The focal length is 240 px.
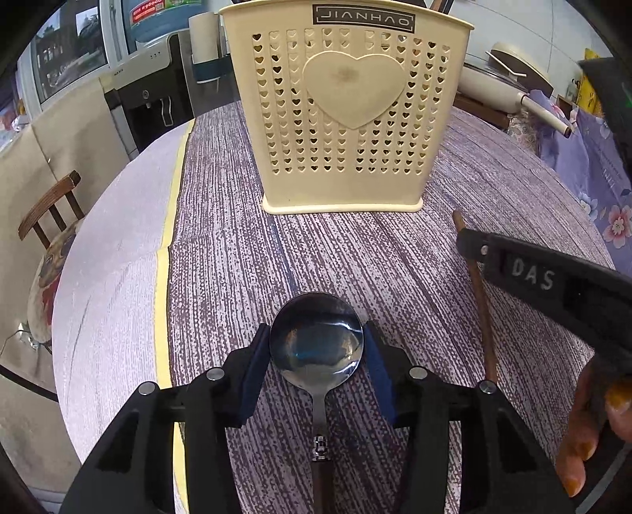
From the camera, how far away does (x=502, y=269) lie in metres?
0.059

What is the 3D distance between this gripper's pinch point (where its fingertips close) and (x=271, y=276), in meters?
0.045

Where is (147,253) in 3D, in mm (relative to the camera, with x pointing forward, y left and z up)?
(165, 139, 10)

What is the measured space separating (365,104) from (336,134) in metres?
0.027

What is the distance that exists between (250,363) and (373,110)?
14.4 cm

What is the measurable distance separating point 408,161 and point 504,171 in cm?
21.9

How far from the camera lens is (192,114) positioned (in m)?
0.565

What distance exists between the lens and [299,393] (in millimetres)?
108

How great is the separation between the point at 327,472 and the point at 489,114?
2.787 ft

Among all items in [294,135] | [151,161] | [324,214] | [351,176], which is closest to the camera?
[294,135]

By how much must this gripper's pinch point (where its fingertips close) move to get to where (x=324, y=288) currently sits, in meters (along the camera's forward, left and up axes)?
(0.013, -0.005, 0.021)

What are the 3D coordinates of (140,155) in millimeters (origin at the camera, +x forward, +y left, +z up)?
(291, 290, 181)

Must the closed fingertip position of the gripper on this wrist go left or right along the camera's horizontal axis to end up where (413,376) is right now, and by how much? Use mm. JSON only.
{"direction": "right", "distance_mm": 34}

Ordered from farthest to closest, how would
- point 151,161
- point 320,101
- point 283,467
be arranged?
point 151,161, point 320,101, point 283,467

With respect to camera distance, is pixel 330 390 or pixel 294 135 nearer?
pixel 330 390

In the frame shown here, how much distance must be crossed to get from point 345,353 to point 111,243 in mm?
236

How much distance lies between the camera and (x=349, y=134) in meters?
0.132

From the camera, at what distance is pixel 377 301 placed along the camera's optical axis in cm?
13.7

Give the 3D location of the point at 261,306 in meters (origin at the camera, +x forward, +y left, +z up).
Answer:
(0.138, 0.032, -0.024)

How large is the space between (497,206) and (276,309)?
0.759 feet

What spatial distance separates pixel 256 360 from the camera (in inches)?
3.60

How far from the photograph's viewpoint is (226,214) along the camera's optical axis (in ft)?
0.611

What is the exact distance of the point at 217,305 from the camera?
13.8 cm

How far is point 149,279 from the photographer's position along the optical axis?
15.1cm

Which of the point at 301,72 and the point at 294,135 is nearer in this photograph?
the point at 301,72

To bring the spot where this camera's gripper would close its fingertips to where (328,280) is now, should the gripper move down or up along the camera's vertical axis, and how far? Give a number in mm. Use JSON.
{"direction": "up", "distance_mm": 26}
